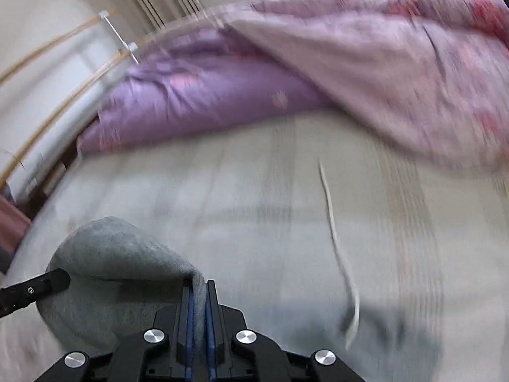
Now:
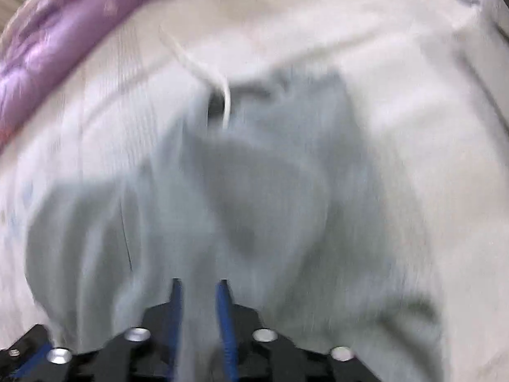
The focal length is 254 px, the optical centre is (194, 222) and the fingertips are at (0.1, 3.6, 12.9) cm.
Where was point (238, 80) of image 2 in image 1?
[370, 305]
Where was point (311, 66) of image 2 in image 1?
[428, 318]
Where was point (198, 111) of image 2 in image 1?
[330, 318]
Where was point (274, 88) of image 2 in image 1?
[393, 334]
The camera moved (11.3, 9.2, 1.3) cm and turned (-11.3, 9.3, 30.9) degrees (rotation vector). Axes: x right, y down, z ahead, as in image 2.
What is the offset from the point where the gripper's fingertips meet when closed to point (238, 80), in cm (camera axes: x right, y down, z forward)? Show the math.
Match in image 1: (370, 305)
Lens distortion: too large to triangulate
Estimated depth ≈ 25.5 cm
Right of the camera ≈ 5.1 cm
Down from the camera ≈ -16.3 cm
From the fingertips = (right, down, depth) - fingertips = (5.1, -16.3, 25.5) - (0.1, 3.6, 12.9) = (5.0, -19.9, 12.6) cm
Between the fingers? no
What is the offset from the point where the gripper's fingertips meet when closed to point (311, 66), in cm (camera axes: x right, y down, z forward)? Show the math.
Match in image 1: (428, 318)
Lens distortion: too large to triangulate
Estimated depth ≈ 21.6 cm
Right of the camera ≈ 12.8 cm
Down from the camera ≈ -17.0 cm
From the fingertips = (right, down, depth) - fingertips = (12.8, -17.0, 21.6) - (0.1, 3.6, 12.9) = (12.7, -20.6, 8.7) cm
Between the fingers? no
